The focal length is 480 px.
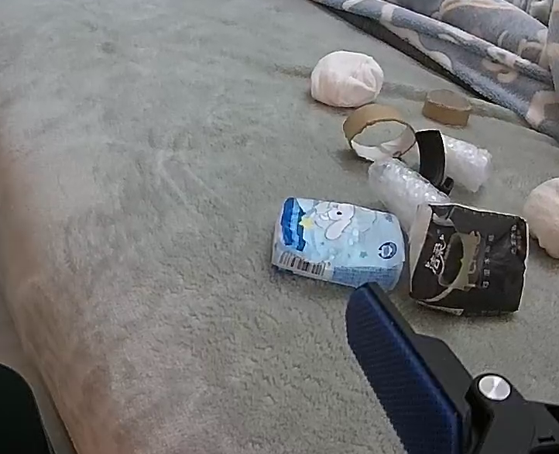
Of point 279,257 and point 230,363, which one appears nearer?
point 230,363

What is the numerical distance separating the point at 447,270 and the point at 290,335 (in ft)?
0.296

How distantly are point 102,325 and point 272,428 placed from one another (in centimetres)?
11.5

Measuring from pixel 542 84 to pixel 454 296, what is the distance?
0.347 meters

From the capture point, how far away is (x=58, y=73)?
471mm

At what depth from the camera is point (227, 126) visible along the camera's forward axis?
400 millimetres

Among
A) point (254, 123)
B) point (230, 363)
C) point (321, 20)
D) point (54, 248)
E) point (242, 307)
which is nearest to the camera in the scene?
point (230, 363)

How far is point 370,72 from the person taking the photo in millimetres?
439

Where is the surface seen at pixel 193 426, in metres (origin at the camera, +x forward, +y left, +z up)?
(0.206, 0.034, -0.093)

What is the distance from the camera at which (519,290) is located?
254 millimetres

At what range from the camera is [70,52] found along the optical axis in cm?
51.5

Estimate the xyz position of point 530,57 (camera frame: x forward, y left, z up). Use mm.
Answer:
(476, -305, 174)

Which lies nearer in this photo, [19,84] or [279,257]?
[279,257]

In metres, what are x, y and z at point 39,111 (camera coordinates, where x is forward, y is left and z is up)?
(0.411, 0.232, 0.110)

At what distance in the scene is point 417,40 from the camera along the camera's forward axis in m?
0.589

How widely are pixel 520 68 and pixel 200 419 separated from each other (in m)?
0.489

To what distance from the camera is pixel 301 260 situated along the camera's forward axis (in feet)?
0.842

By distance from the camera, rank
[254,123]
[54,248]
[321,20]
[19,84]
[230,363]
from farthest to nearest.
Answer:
[321,20] > [19,84] > [254,123] > [54,248] > [230,363]

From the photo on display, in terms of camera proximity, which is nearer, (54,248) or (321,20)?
(54,248)

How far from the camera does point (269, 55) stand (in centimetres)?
54.1

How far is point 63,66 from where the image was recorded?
19.15 inches

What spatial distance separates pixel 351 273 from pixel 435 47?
1.409ft

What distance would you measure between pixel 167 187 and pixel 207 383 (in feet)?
0.511
